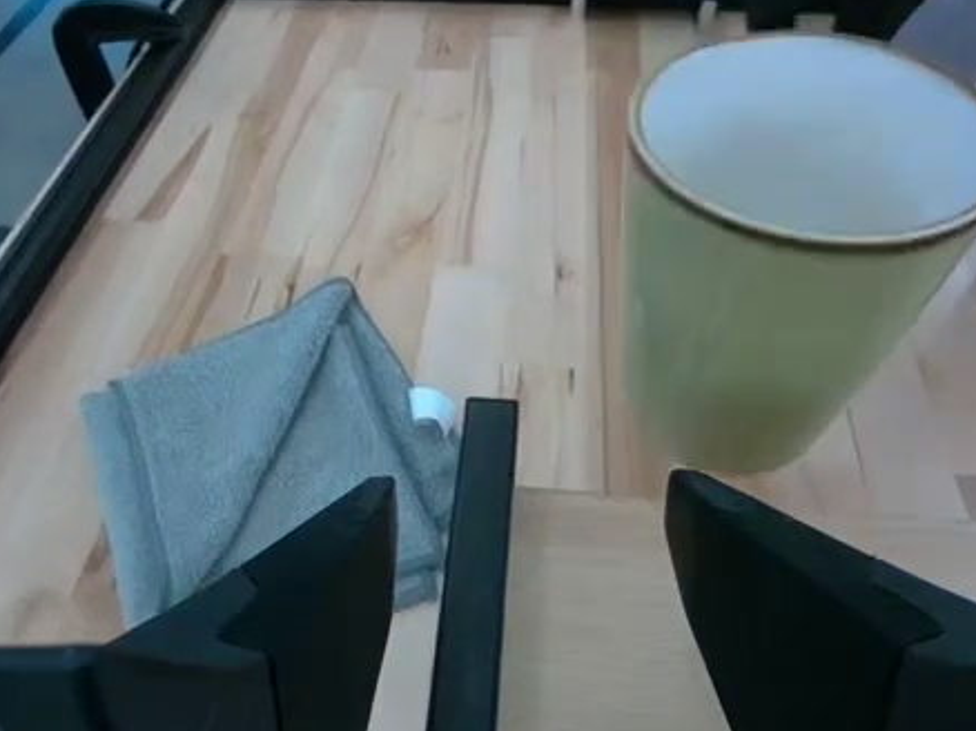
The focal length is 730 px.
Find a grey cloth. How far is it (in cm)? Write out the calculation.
Pixel: (239, 431)
Edge pixels: (101, 496), (438, 430)
Apparent size = √((438 − 101)² + (496 − 430)²) = 343 px
True size ≈ 15.5 cm
Distance from the camera = focal length × true size ÷ apparent size = 730 × 15.5 ÷ 343 = 33.0 cm
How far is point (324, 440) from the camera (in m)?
0.342
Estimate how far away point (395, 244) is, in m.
0.443
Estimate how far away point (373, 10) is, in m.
0.623
